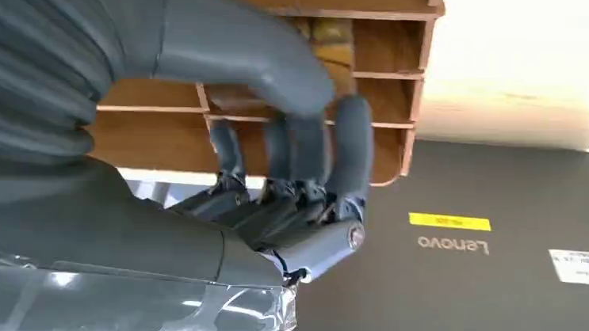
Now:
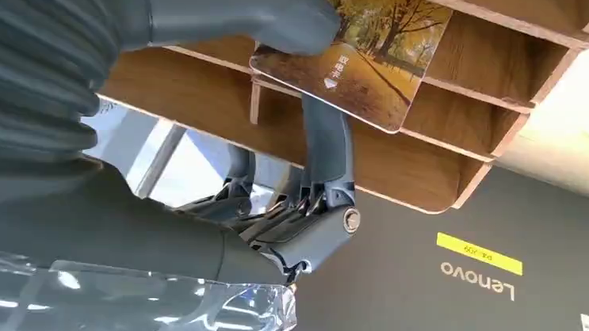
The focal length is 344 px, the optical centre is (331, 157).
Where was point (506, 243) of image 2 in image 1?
[472, 206]
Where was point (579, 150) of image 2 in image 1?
[509, 109]
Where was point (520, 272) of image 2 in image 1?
[489, 228]
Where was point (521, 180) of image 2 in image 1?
[473, 150]
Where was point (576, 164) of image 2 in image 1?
[512, 122]
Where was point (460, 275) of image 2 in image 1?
[437, 245]
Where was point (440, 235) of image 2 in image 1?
[411, 215]
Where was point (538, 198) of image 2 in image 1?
[491, 161]
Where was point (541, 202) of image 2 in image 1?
[494, 164]
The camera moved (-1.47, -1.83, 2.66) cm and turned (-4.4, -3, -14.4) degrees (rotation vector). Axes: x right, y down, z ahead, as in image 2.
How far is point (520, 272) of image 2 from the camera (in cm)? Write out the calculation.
Match in image 1: (489, 228)
Lens distortion: small
Without the rotation = (489, 228) rotated by (4.4, 3, 14.4) degrees = (488, 242)
Disparity in x = 488 - 520 = -32 px
Pixels from centre = 488 - 331 = 157 px
Depth = (focal length * move right - pixels from centre * move ahead) / disparity = (344 * (-1.47) - 157 * 2.66) / (-32) = (-505.68 - 417.62) / (-32) = -923.3 / (-32) = 28.9 cm
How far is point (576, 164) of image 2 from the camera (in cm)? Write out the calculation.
Match in image 1: (512, 122)
Lens distortion: small
Without the rotation = (512, 122) rotated by (4.4, 3, 14.4) degrees = (543, 144)
Disparity in x = 543 - 576 = -33 px
Pixels from centre = 543 - 331 = 212 px
Depth = (focal length * move right - pixels from centre * move ahead) / disparity = (344 * (-1.47) - 212 * 2.66) / (-33) = (-505.68 - 563.92) / (-33) = -1069.6 / (-33) = 32.4 cm
